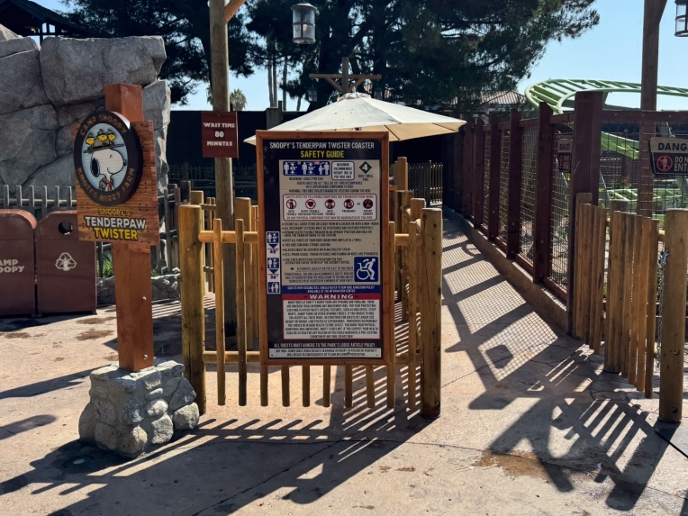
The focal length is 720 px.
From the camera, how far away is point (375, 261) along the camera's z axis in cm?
501

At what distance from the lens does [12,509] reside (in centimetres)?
408

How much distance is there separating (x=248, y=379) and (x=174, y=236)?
4913mm

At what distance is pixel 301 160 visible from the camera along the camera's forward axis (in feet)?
16.1

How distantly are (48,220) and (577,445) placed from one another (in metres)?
6.59

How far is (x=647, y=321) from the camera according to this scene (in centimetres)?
547

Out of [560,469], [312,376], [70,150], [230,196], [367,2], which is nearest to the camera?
[560,469]

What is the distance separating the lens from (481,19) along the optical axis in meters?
21.7

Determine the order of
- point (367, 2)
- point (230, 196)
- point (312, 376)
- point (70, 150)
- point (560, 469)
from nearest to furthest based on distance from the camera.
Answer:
1. point (560, 469)
2. point (312, 376)
3. point (230, 196)
4. point (70, 150)
5. point (367, 2)

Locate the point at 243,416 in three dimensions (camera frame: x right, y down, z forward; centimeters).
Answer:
(-74, 117, 541)

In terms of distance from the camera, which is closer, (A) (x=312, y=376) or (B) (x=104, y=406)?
(B) (x=104, y=406)

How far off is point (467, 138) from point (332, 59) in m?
9.08

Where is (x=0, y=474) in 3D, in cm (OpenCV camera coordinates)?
(-207, 131, 452)

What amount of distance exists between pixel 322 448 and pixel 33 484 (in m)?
1.74

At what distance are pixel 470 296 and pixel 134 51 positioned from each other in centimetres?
911

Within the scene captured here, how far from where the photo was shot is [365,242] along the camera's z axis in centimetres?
499

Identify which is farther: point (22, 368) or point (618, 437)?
point (22, 368)

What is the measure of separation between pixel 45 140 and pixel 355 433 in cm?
1226

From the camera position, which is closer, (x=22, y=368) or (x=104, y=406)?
(x=104, y=406)

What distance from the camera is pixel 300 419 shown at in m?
5.36

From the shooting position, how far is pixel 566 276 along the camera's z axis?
8031mm

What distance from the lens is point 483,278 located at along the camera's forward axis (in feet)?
35.7

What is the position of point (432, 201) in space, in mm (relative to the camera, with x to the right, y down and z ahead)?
(2547, -1627, 20408)
